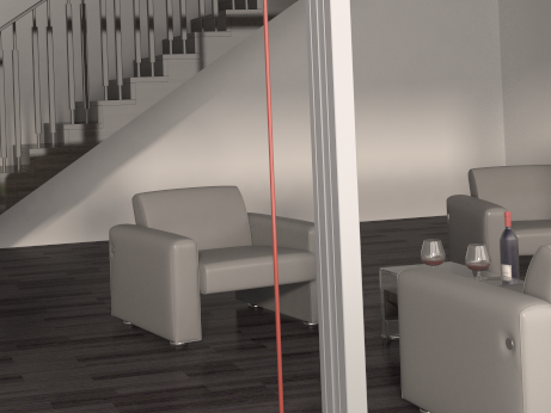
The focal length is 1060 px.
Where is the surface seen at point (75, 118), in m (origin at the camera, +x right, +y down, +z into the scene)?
(-1.74, -0.76, 9.11)

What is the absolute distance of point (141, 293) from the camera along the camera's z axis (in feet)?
18.2

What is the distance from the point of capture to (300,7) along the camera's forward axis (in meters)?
9.85

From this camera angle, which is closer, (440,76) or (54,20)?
(54,20)

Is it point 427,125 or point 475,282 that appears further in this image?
point 427,125

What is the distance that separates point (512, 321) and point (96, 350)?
243 centimetres

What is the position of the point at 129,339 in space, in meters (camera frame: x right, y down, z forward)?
(-0.75, 0.68, 5.53)

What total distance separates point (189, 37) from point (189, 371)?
4299 millimetres

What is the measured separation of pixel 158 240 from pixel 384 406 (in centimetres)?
157

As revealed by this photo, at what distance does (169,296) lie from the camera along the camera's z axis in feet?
17.3

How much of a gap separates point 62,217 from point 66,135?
49.1 inches

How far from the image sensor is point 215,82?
9615 mm

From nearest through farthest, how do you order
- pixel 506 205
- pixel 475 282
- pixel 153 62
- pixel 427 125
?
pixel 475 282
pixel 506 205
pixel 153 62
pixel 427 125

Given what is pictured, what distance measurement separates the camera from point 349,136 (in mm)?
2718

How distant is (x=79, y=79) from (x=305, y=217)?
98.1 inches

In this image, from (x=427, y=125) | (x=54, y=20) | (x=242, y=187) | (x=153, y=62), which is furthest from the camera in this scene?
(x=427, y=125)

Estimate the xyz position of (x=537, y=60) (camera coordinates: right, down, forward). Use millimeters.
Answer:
(2440, -1379, 10119)

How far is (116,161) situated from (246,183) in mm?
1245

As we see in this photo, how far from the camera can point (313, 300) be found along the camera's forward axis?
5.68 metres

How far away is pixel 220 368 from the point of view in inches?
194

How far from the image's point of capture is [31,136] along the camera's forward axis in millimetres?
9043

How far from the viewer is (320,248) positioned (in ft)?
9.32
